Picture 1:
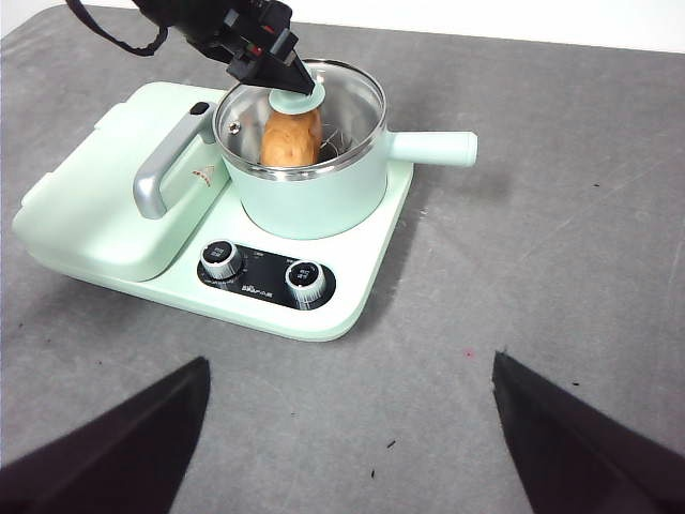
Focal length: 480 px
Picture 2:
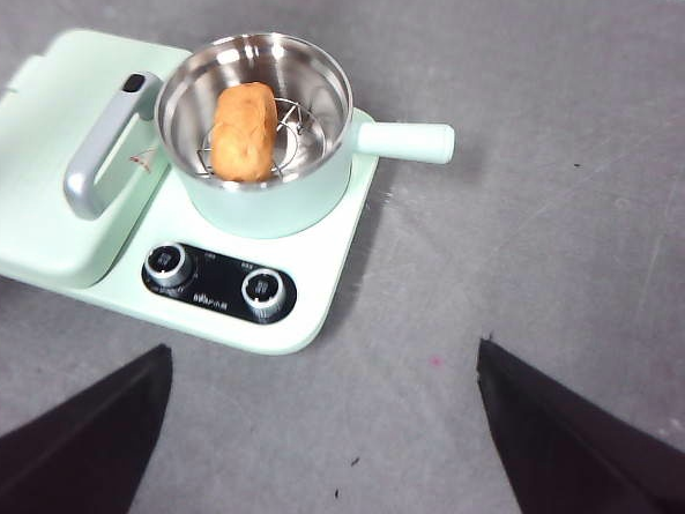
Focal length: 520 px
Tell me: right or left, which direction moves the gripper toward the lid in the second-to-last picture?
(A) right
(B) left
(B) left
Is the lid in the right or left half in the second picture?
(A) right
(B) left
(B) left
